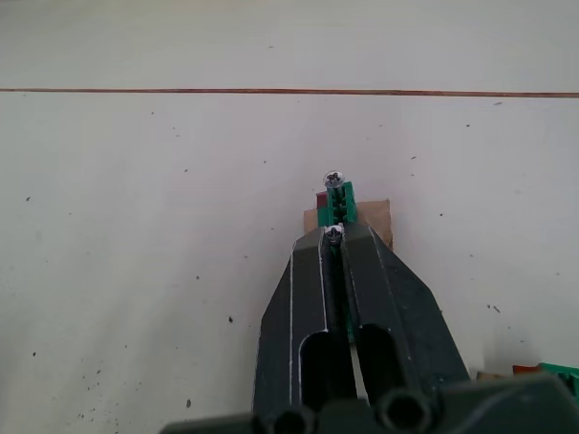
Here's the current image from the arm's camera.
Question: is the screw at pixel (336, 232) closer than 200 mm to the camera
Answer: Yes

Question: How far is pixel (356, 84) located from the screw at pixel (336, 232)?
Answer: 104 mm

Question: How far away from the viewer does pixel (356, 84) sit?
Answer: 172 mm

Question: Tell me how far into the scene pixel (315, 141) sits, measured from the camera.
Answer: 158 mm

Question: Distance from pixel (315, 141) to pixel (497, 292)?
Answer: 88 mm

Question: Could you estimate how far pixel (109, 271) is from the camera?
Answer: 145 mm

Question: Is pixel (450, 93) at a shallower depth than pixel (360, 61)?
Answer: Yes

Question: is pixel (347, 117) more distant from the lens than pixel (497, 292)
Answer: Yes

